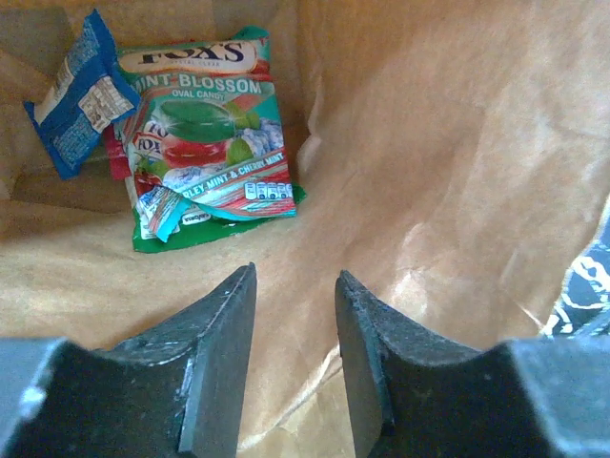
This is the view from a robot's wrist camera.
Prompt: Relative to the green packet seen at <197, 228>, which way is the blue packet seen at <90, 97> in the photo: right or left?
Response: left

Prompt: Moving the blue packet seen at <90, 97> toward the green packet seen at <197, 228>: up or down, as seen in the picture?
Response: down

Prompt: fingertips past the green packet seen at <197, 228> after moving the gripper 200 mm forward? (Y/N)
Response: Y

